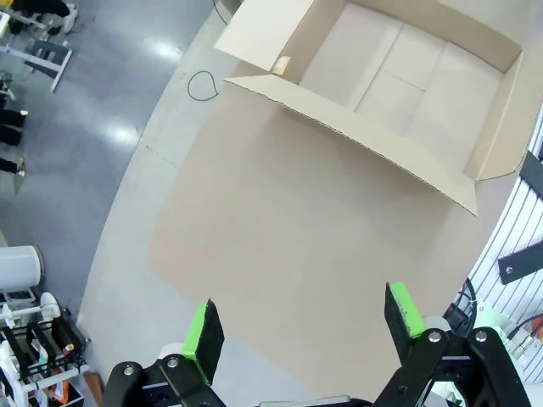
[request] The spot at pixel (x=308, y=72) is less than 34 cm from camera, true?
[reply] no
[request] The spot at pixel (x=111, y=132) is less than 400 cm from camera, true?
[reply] yes
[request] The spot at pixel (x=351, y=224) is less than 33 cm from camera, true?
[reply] no
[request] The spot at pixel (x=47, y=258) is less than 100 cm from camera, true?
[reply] no
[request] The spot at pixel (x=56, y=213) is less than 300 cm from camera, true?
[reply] yes
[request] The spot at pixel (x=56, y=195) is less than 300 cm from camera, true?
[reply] yes
